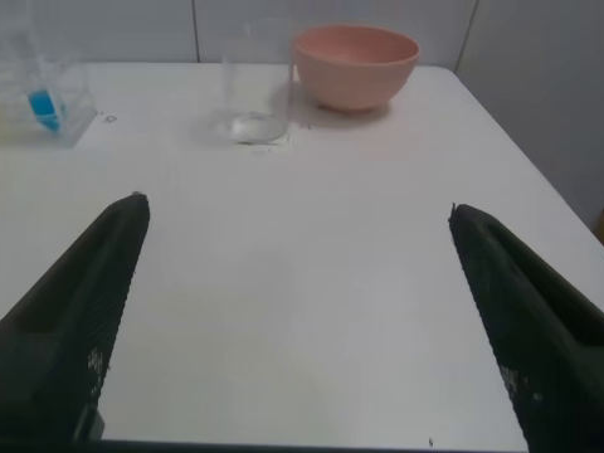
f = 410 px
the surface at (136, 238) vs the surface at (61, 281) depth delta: 1.0 inches.
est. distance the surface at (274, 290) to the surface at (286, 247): 1.8 inches.
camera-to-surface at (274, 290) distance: 11.5 inches.
